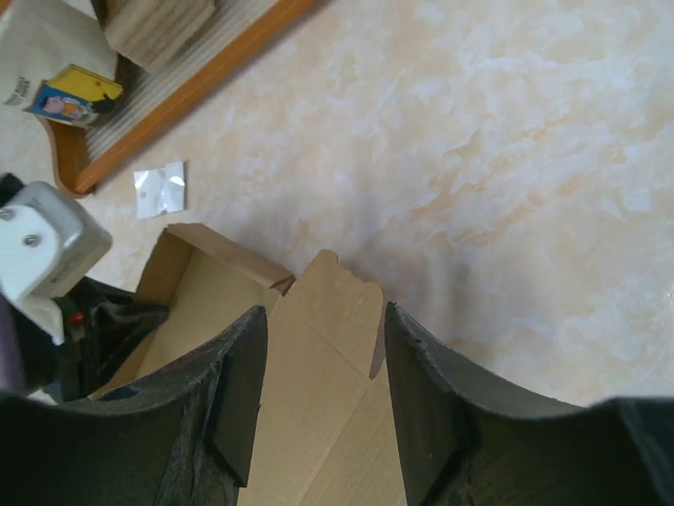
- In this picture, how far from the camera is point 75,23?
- 15.6 inches.
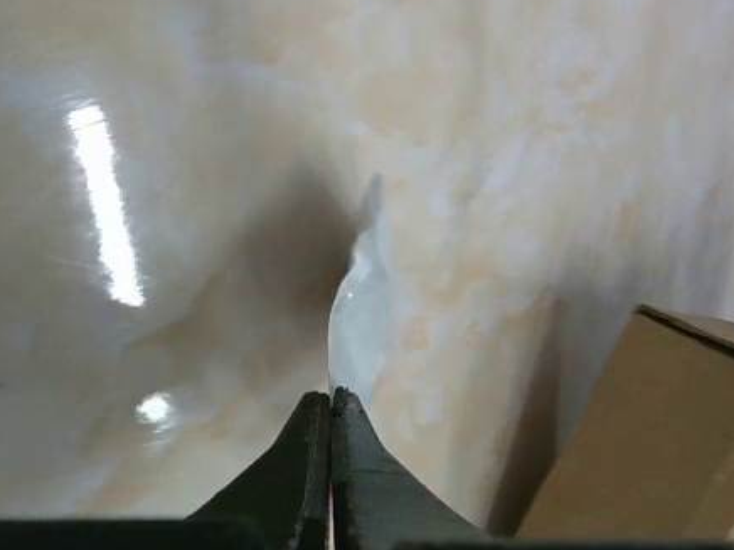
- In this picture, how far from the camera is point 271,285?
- 6.5 inches.
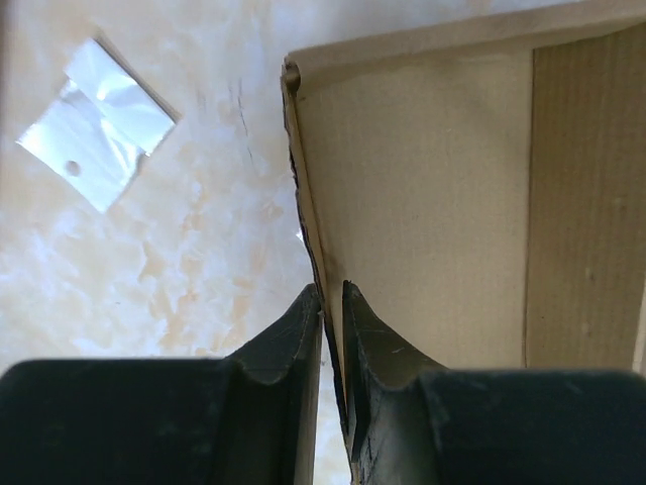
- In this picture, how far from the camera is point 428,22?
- 5.6 inches.
